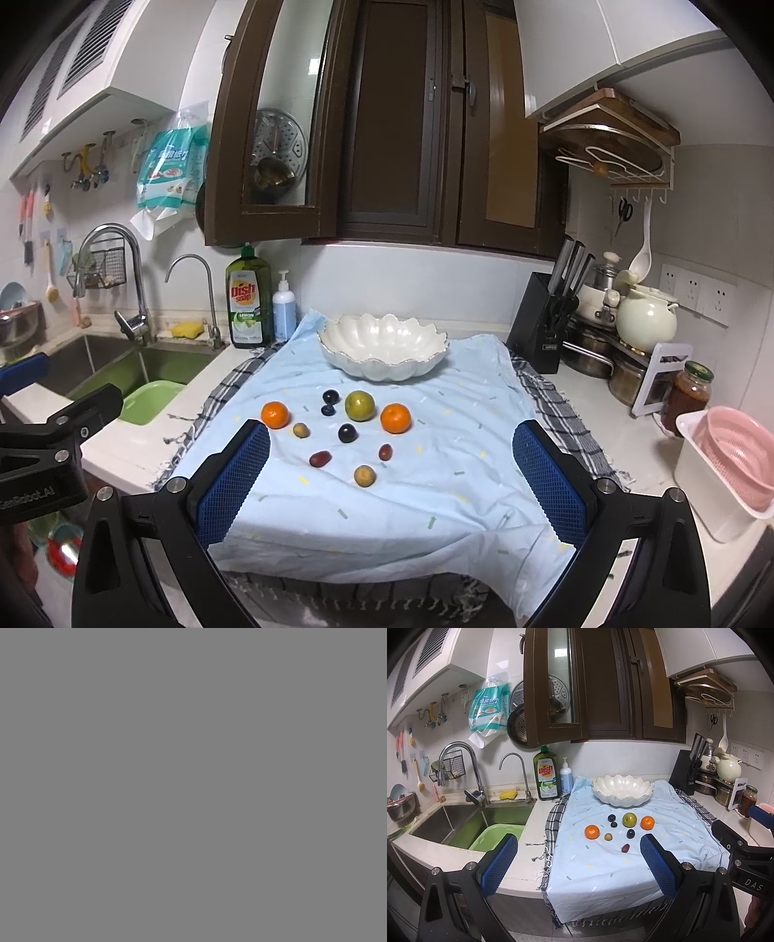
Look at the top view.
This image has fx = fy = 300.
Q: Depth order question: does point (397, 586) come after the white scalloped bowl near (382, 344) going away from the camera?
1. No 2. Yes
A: 1
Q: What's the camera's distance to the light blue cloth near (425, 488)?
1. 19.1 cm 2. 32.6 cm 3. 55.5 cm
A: 2
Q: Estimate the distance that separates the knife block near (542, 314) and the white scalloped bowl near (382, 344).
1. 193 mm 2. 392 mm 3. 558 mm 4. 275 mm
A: 2
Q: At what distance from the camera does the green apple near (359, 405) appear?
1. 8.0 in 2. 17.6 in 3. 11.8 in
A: 2
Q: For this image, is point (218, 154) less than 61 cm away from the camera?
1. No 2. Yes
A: 2
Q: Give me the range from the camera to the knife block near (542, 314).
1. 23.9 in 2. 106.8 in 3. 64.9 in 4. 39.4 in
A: 1
